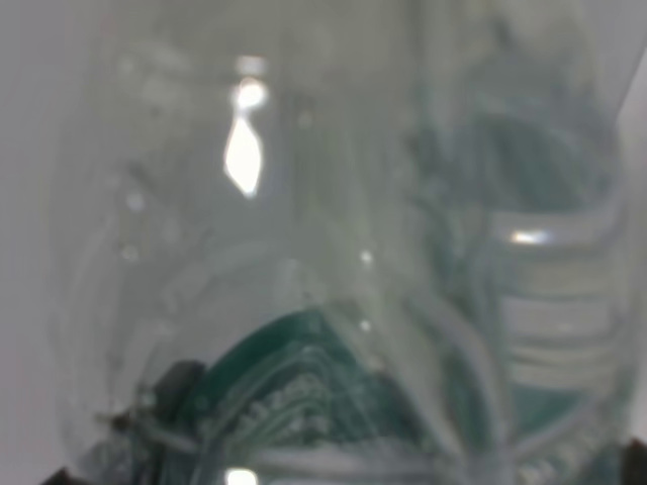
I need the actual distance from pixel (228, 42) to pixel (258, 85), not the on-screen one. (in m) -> 0.027
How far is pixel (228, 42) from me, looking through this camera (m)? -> 0.313
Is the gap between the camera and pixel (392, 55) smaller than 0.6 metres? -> yes
